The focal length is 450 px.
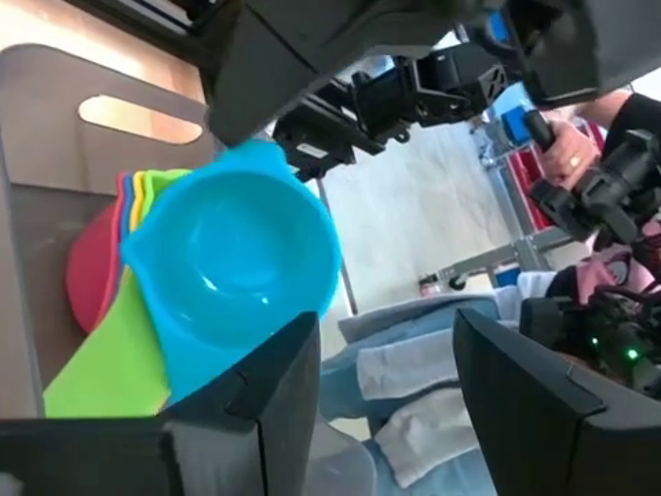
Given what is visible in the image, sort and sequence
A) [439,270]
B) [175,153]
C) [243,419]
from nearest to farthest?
[243,419], [175,153], [439,270]

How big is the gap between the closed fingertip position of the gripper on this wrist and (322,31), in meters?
0.082

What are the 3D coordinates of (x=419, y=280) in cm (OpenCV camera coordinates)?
(53.3, 19.4, 265.3)

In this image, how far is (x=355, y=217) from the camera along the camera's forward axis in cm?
231.4

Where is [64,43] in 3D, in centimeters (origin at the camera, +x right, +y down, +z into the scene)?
(-15.0, -11.5, 25.5)

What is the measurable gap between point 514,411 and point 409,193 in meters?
3.066

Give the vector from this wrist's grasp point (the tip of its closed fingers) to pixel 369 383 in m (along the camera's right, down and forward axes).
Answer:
(0.059, 0.231, 0.712)

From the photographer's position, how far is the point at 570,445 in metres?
0.059

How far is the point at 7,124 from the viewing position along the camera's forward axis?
0.213 metres

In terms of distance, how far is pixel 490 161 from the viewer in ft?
16.595

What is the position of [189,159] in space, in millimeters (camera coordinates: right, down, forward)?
(-94, -59, 301)

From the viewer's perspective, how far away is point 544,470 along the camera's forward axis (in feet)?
0.215

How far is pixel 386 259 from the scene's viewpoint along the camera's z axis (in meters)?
2.414

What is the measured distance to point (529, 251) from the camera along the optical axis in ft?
7.636

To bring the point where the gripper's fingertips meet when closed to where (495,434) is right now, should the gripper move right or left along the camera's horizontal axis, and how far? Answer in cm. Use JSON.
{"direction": "right", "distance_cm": 1.7}

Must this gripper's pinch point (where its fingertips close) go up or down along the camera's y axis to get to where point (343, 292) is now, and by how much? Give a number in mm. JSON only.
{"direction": "down", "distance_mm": 178}

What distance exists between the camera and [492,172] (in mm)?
5122

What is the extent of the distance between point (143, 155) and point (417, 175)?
3238 mm

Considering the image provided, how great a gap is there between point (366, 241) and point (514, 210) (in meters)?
3.105

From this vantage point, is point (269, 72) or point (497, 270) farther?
point (497, 270)

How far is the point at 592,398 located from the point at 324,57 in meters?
0.104

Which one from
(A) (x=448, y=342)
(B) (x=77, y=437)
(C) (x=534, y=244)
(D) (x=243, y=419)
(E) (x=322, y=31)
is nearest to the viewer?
(B) (x=77, y=437)

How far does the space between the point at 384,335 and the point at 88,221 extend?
68.7cm

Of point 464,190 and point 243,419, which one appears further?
point 464,190

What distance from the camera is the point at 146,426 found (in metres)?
0.036

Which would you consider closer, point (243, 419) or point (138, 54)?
point (243, 419)

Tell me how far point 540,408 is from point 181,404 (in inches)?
2.09
